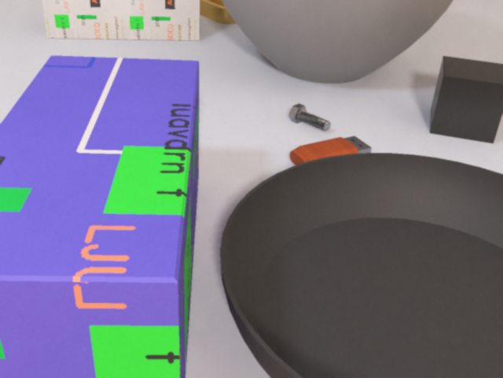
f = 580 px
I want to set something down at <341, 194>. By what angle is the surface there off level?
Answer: 60°
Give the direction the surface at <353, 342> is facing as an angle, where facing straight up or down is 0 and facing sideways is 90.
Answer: 0°
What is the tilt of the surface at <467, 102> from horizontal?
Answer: 90°
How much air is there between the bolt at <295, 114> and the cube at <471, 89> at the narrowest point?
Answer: 5.6 cm
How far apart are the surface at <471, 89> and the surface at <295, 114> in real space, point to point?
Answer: 9.2 cm
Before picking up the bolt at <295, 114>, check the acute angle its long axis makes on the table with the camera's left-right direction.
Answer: 45°
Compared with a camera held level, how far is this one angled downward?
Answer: 32°
